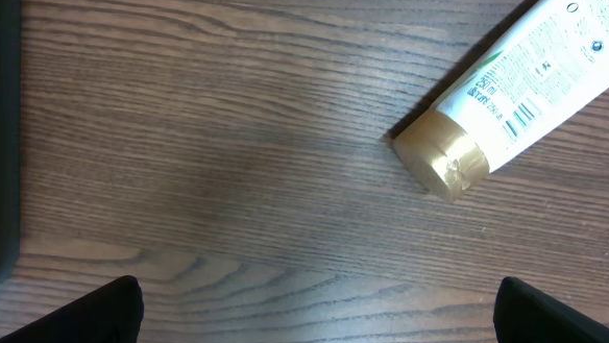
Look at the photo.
Compute the depth of the point at (333,331) in camera coordinates. 0.237 meters
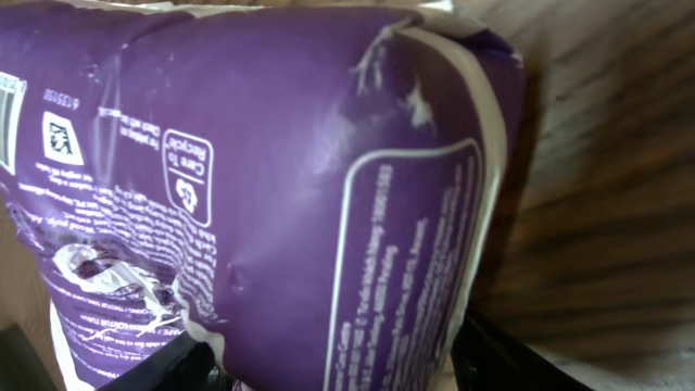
Compute the depth of the point at (498,352) in camera coordinates. 0.068 meters
